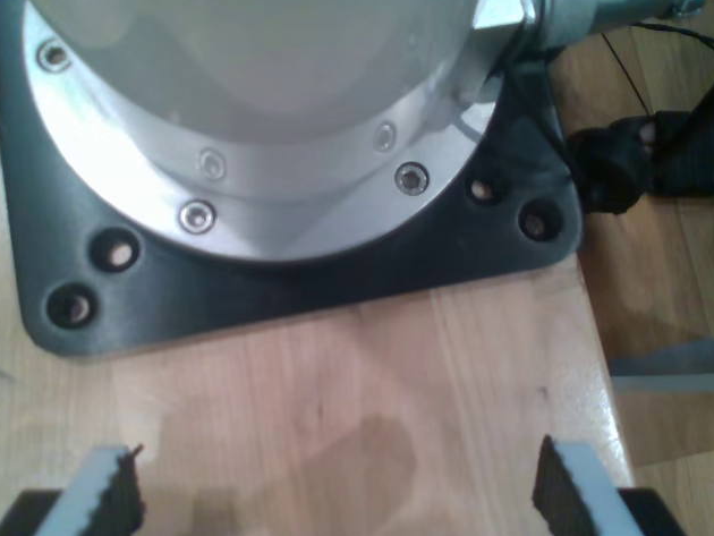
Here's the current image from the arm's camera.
**Question:** I'd like to know how much farther the spot at x=602, y=152 is than the spot at x=207, y=62 from where the camera is. [inches] Return JSON.
**Answer:** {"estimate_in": 3.2}

**Question:** the depth at the black plate at pixel x=333, y=281 (inches)? Return JSON.
**Answer:** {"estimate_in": 7.1}

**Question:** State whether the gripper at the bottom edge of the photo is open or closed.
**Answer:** The gripper is open, with its two fingers wide apart.

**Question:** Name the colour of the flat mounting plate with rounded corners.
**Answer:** The mounting plate is black.

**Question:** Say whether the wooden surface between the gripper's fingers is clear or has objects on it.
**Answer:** Clear of objects

**Question:** The spot at x=605, y=298 nearer to the lens than the spot at x=482, y=324? Return JSON.
**Answer:** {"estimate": false}

